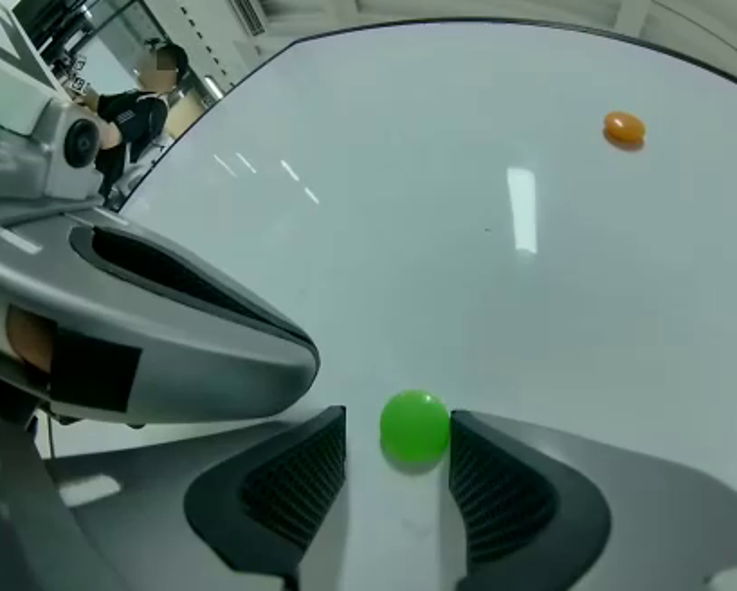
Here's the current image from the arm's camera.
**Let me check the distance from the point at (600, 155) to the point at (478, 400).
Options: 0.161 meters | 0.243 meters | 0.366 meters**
0.161 meters

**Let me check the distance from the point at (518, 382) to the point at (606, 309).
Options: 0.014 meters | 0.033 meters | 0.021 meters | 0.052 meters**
0.052 meters

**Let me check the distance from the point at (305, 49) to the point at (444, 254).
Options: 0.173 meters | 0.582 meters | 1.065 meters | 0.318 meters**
0.582 meters

